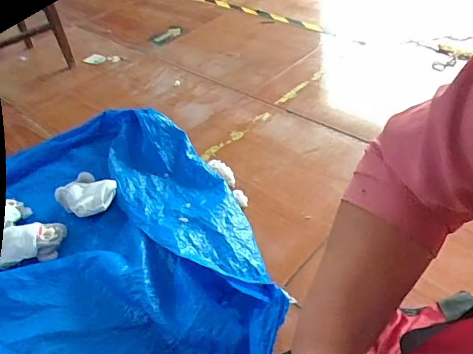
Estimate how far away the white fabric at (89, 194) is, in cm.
111.7
